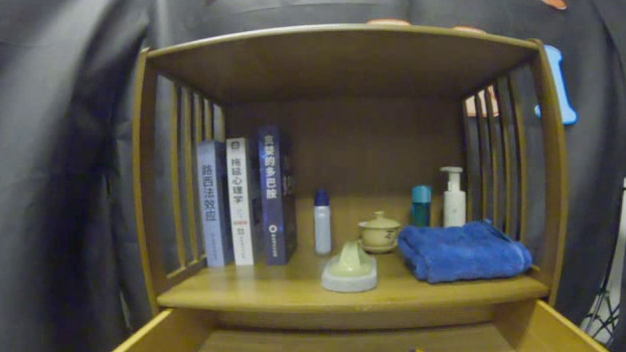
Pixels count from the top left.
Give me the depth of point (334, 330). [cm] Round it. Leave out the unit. 49
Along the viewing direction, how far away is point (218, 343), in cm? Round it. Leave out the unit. 45
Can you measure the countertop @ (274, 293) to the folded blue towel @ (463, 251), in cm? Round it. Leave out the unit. 26
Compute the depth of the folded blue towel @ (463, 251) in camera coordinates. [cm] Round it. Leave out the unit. 41
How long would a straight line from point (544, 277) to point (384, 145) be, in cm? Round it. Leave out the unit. 45
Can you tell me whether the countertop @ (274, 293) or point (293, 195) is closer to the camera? countertop @ (274, 293)
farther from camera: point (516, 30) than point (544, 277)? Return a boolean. true
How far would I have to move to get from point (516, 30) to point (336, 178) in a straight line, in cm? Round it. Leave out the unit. 79
